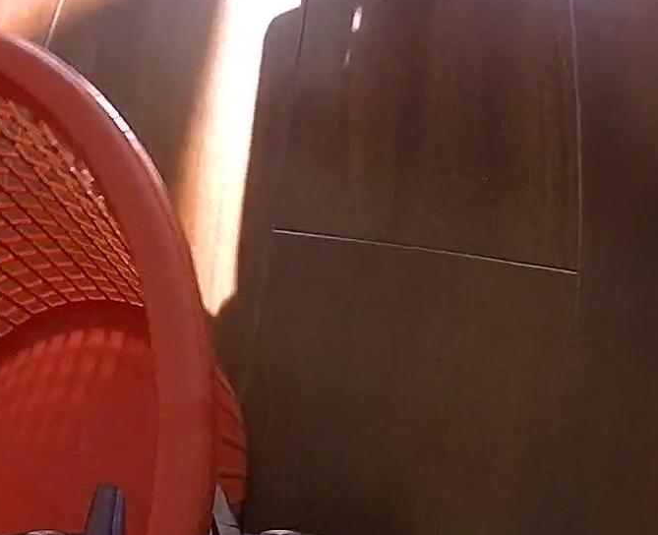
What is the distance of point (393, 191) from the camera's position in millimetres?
329

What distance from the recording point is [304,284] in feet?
1.03

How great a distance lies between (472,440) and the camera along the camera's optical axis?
295 millimetres

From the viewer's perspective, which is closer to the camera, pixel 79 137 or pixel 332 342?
pixel 79 137

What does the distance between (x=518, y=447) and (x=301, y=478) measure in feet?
0.31

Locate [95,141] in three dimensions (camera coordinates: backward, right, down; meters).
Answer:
(-0.128, -0.042, -0.024)

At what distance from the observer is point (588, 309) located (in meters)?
0.31

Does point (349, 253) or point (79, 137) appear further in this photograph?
point (349, 253)

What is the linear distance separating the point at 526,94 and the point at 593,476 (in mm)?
180

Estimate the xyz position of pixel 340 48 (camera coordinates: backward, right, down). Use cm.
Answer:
(-35.4, 1.0, -11.0)

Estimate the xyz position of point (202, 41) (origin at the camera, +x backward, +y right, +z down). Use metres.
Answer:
(-0.356, -0.060, -0.117)

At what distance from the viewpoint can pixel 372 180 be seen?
331 mm

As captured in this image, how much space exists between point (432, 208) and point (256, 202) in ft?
0.26

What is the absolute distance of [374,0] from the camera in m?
0.36

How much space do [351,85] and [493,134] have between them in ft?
0.23

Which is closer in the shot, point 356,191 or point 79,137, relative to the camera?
point 79,137

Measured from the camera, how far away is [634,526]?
0.932 feet

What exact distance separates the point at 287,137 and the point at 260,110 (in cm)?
2.0

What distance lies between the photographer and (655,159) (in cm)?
33.7

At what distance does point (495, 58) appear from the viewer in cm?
35.3

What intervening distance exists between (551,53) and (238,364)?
0.740ft
